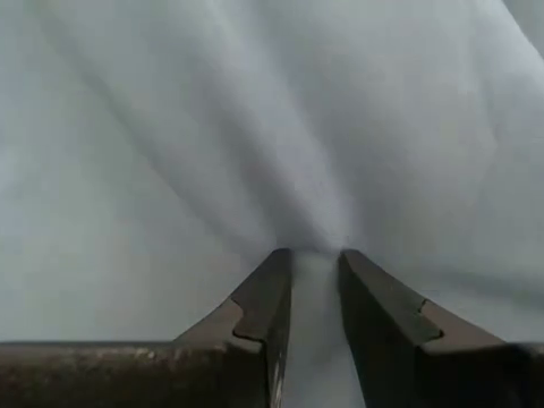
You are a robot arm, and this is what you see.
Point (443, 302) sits 11 centimetres from the camera.
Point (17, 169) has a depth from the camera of 11 centimetres.
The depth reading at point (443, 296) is 11 centimetres.
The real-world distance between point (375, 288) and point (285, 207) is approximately 4 centimetres.
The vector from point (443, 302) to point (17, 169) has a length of 13 centimetres.
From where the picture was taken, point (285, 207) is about 11 centimetres away.
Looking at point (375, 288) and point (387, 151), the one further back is point (387, 151).
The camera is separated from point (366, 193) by 11 centimetres.
